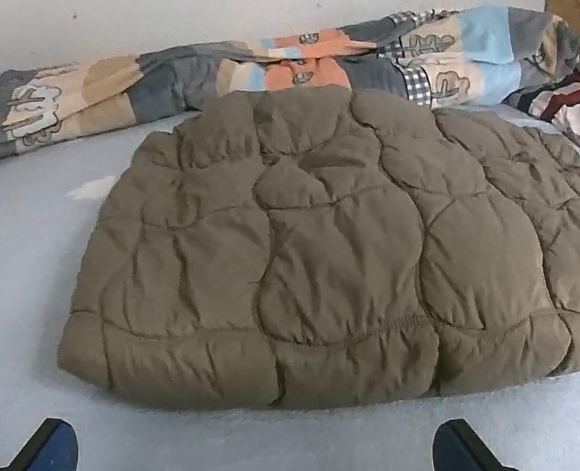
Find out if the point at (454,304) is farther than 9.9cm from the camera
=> yep
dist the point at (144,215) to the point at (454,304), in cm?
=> The distance is about 22.5cm.
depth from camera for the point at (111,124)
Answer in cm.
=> Close to 79.8cm.
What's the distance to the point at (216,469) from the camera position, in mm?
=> Looks like 224mm.
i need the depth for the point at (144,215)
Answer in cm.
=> It's about 30.7cm away.
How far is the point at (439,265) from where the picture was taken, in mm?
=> Estimated at 243mm.
